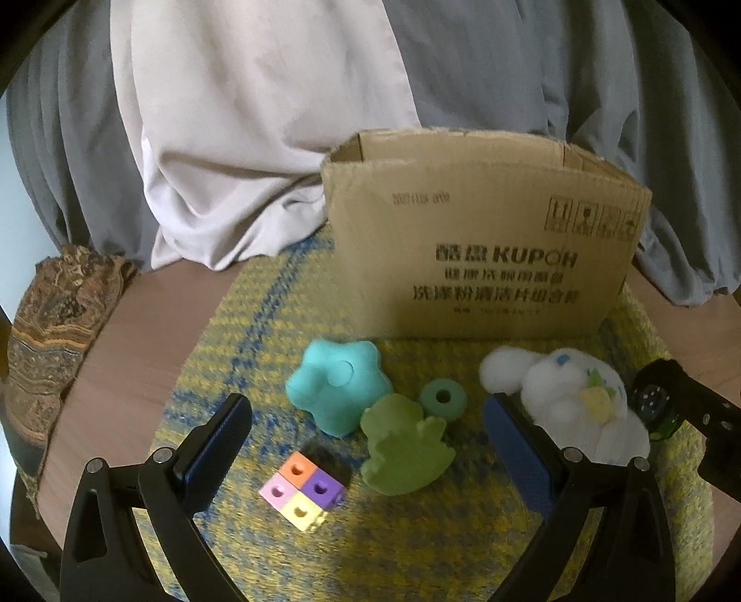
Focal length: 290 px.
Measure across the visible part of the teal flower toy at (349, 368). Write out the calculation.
Actual span ≈ 6.9 cm
Endpoints: (308, 411), (373, 345)
Span in the image = √((373 - 308)² + (411 - 345)²) = 93 px
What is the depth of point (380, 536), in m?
0.132
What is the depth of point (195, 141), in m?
0.254
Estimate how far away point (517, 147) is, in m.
0.224
